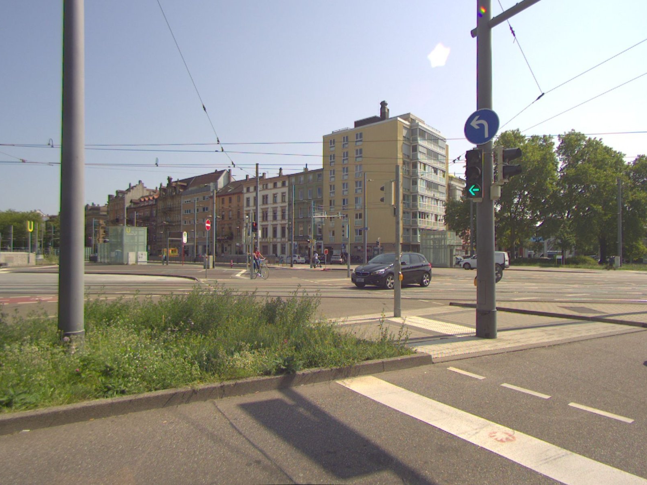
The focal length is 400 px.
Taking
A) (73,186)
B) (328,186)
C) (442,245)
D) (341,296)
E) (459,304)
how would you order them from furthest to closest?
1. (328,186)
2. (442,245)
3. (341,296)
4. (459,304)
5. (73,186)

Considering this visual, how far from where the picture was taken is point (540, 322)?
8298mm

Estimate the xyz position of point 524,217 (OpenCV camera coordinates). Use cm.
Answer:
(3155, -375, 6416)

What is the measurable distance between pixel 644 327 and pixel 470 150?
11.8 feet

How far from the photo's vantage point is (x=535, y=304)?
10484 millimetres

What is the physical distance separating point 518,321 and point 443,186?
75201 mm

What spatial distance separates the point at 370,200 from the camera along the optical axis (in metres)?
67.9

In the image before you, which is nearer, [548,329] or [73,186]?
[73,186]

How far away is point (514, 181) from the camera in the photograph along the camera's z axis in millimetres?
57007

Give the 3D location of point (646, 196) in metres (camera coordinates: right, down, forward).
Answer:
(46.97, -6.45, 60.29)

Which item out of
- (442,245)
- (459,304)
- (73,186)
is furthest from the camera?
(442,245)

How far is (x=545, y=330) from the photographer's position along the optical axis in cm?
746

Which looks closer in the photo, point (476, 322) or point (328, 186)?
point (476, 322)

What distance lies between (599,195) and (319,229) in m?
44.1

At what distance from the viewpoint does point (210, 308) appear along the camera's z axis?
20.2 ft

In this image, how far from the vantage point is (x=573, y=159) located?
201 ft

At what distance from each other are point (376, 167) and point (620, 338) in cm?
6166

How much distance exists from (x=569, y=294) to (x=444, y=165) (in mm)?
69790

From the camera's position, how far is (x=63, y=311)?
15.7ft

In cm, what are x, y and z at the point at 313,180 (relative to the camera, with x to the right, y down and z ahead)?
(-184, -1142, 7608)

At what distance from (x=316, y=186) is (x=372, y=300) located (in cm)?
6506

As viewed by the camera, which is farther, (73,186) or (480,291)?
(480,291)

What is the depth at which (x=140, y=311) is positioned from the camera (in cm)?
601
